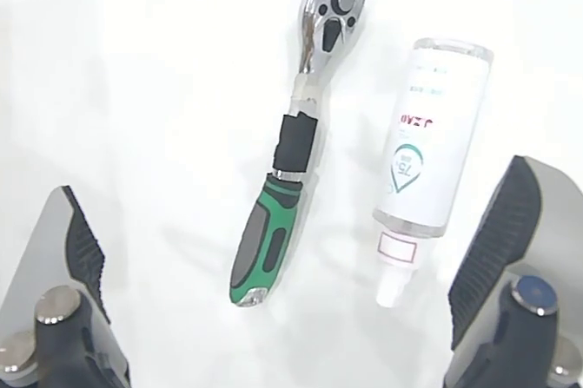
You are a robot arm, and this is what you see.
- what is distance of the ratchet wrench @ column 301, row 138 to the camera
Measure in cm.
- 23.6 cm
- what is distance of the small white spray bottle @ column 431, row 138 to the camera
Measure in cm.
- 20.5 cm
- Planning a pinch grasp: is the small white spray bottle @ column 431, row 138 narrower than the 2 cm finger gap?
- no
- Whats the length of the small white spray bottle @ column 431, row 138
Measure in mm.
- 147 mm
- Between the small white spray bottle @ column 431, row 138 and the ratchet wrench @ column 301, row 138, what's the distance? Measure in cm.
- 7.1 cm
